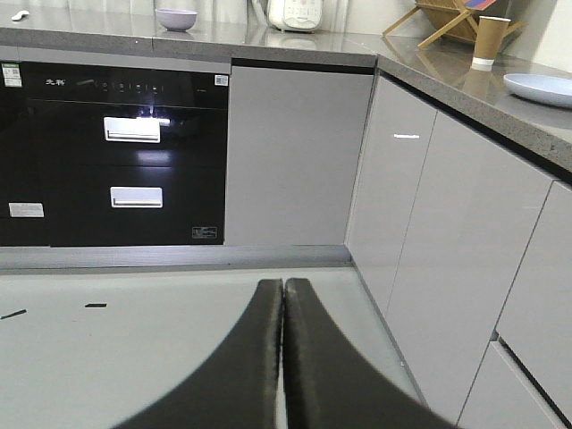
Operator: Give me the direct distance from the spot at (370, 249) to the spot at (486, 135). (in cm) Round it. Write numbers in words.
Robot: Sixty-six centimetres.
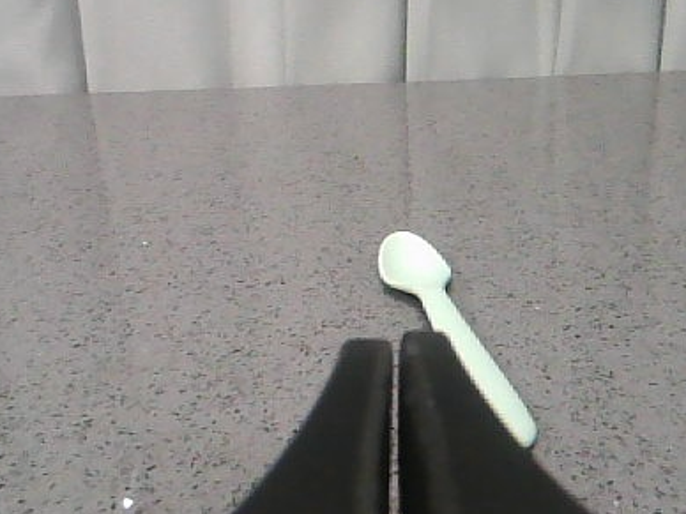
Operator: Give me the direct distance from the spot at (329, 39) to the spot at (294, 241). (in cm) Round it. Write numbers in words.
Robot: Thirty-three centimetres.
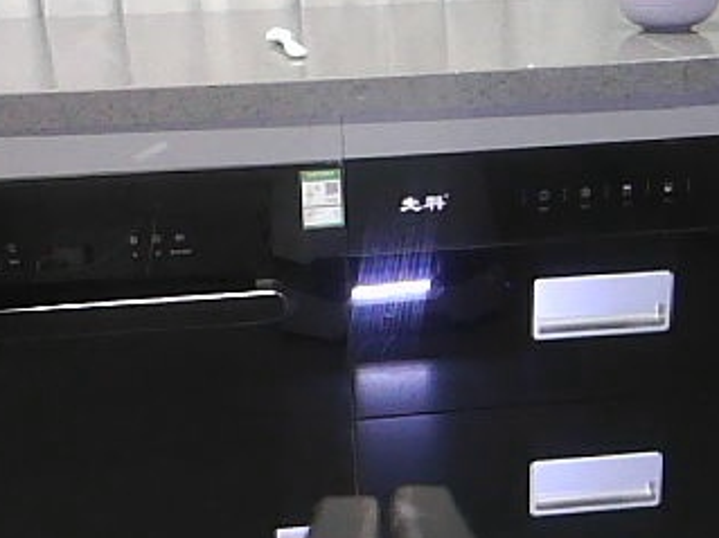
Operator: Give me the direct distance from the spot at (46, 196) to the spot at (427, 471). (in cm) Round it. Write numbers in words.
Robot: Fifty-four centimetres.
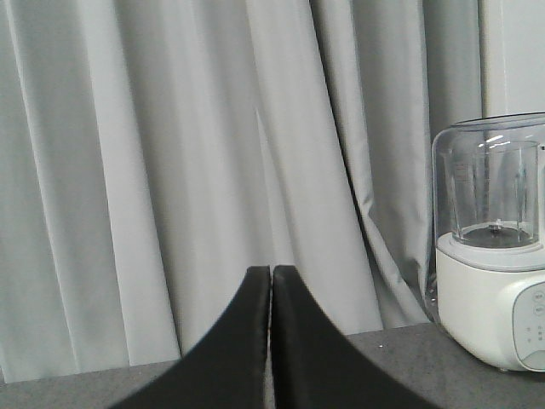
Operator: Give me the direct distance from the spot at (37, 193) to the spot at (490, 382). (in cm) Round it. Write numbers in words.
Robot: Seventy-seven centimetres.
